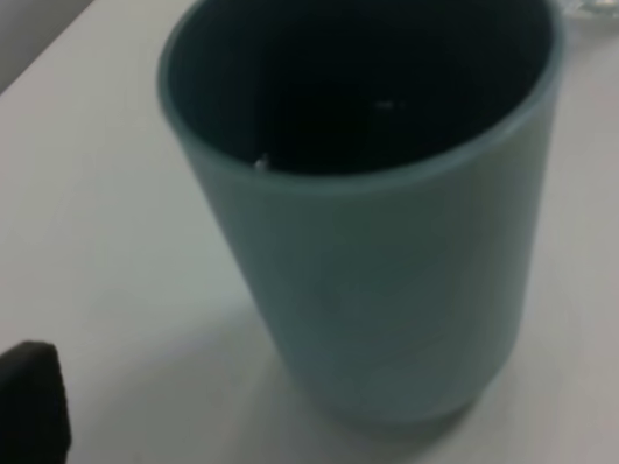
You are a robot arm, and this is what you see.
Question: Next, the distance between pixel 76,35 and pixel 67,116. [cm]
Answer: They're about 5.4 centimetres apart.

Question: From this vantage point, how far off is pixel 230,447? [cm]
Answer: It's roughly 19.4 centimetres from the lens.

Question: Estimate, in the real 3D scene, the distance from pixel 89,114 to pixel 230,447. [cm]
Answer: Around 16.6 centimetres, point to point.

Question: How far does pixel 89,114 lie from the point of view of this shot? [cm]
Answer: 29.8 centimetres or so.

Question: In this picture, how far from the camera is pixel 67,116? [cm]
Answer: Around 29.9 centimetres.

Question: If I drew a straight line from pixel 166,167 to pixel 205,426, how long would it be? [cm]
Answer: It's about 11.1 centimetres.

Question: Along the camera's viewing axis, how much farther is pixel 104,180 than pixel 205,426? [cm]
Answer: That's about 7.4 centimetres.

